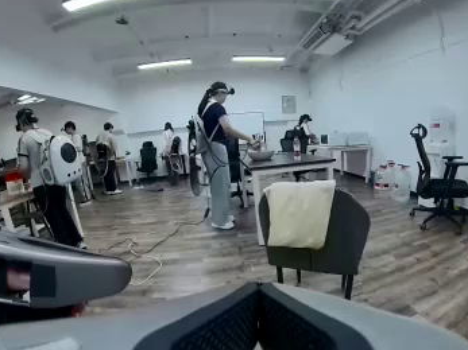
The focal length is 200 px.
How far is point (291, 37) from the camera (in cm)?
408.0
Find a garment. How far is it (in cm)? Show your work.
Pixel: (216, 160)
Endpoints: (213, 140), (223, 223)
Size in pixels = √((223 − 213)² + (223 − 140)²) = 84 px
Real size ≈ 88.2 cm
Distance from the camera = focal length × real size ÷ size in pixels = 200 × 88.2 ÷ 84 = 210.0 cm
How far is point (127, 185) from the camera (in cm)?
482.0
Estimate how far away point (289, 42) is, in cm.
430.4
